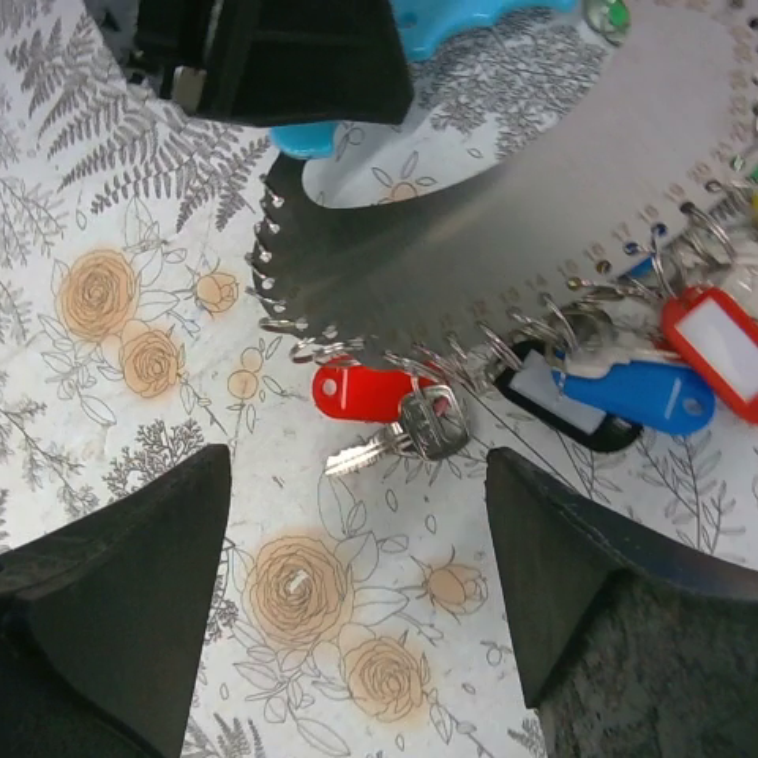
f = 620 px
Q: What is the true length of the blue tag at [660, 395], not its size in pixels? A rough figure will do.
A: I'd put the blue tag at [660, 395] at 4 centimeters.
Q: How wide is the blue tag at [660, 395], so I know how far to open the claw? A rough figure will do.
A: 2 centimeters, roughly.
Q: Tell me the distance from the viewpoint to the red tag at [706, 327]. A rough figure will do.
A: That's 18 centimeters.
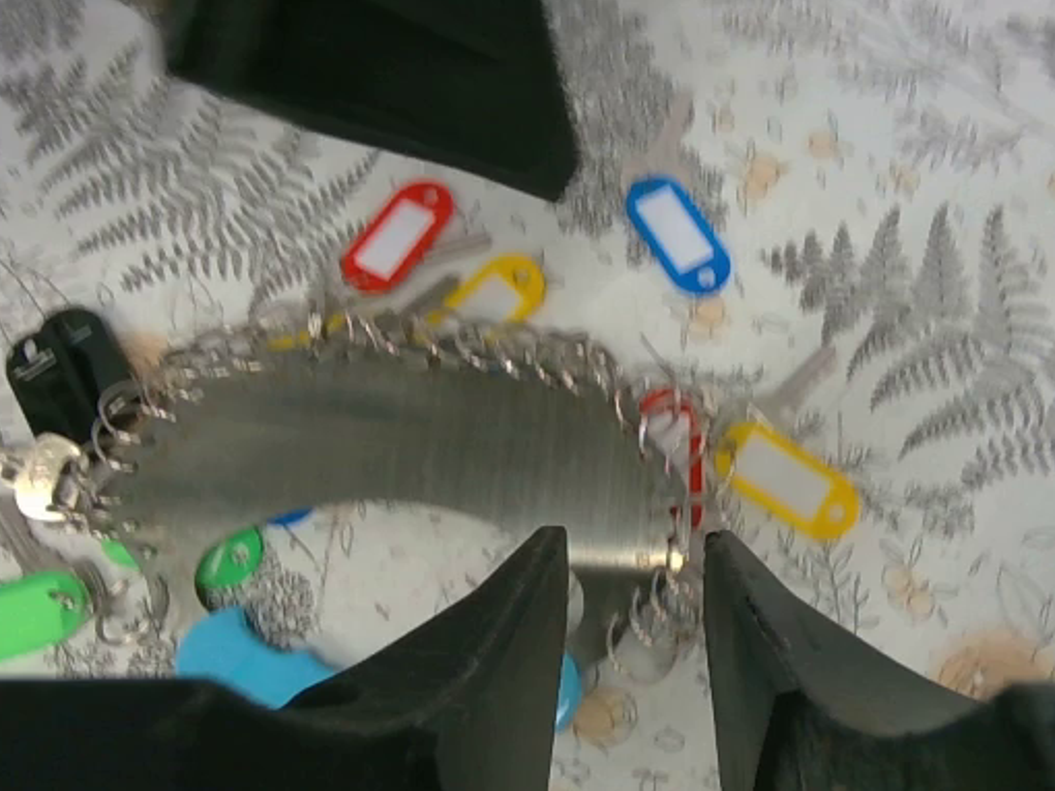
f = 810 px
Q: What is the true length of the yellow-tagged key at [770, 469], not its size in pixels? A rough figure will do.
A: I'd put the yellow-tagged key at [770, 469] at 5 centimeters.
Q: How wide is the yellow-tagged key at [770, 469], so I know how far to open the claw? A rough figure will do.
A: 2 centimeters, roughly.
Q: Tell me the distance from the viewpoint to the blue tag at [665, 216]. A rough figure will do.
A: That's 28 centimeters.
